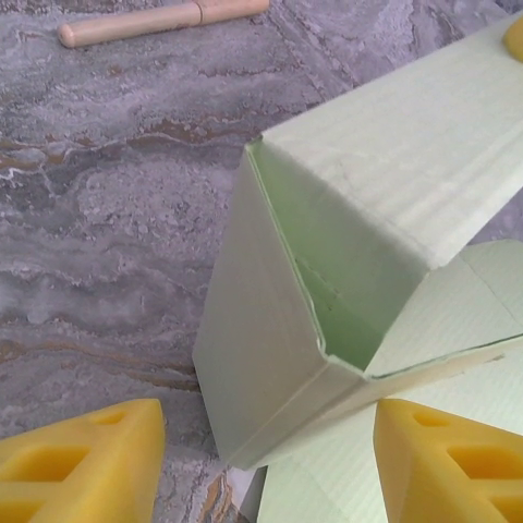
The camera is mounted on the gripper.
Do the gripper's fingertips sit more than 2cm away from the paper box near (350, 299), measured in a straight line? Answer yes or no.
Answer: yes
Which side is the paper box near (350, 299) on compared to the wooden stick near (110, 27) in the image, right or left?
Answer: right
On screen, must the wooden stick near (110, 27) move down or up to reach the paper box near (350, 299)?
Answer: down
